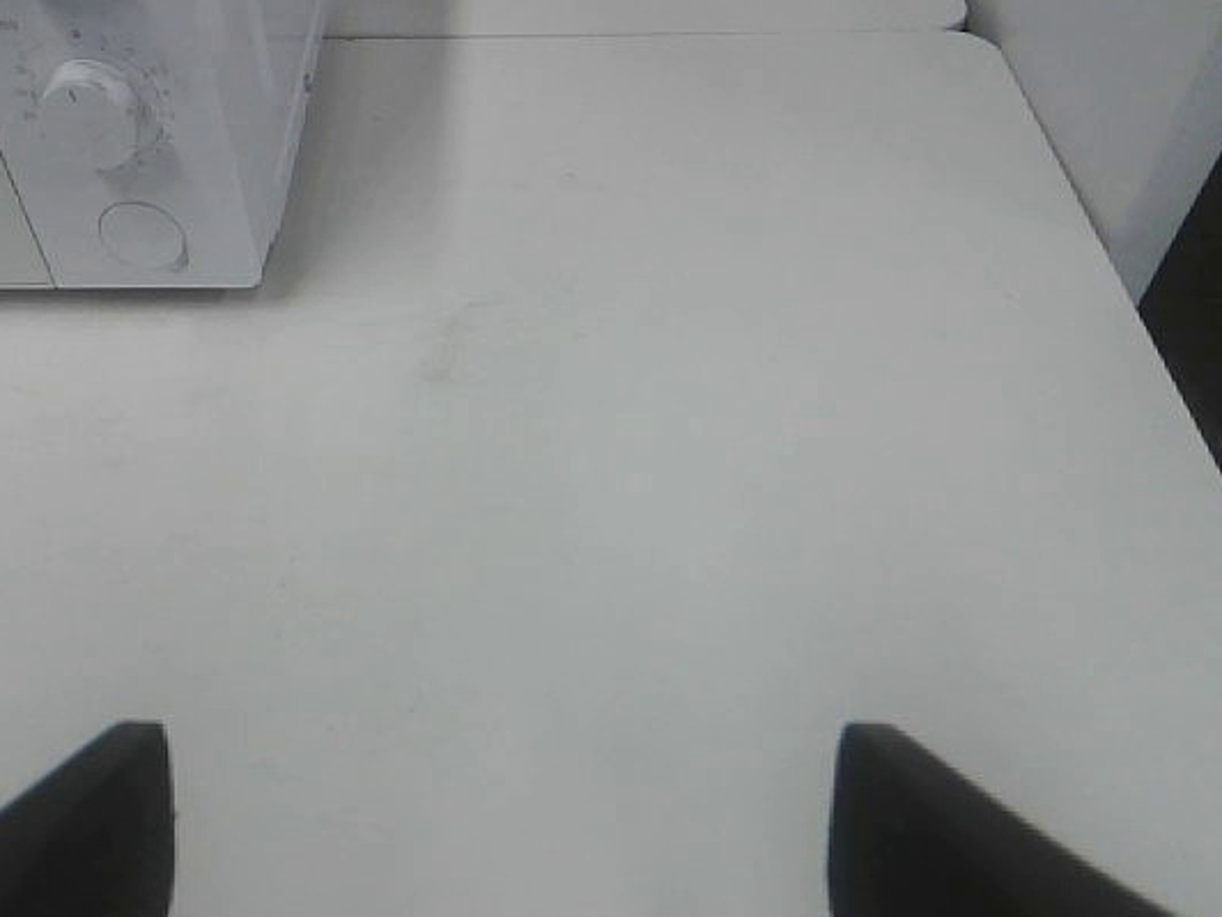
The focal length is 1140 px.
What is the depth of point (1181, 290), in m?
0.59
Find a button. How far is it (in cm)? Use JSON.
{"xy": [141, 233], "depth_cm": 49.3}
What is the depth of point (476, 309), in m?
0.53
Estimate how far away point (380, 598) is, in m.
0.43
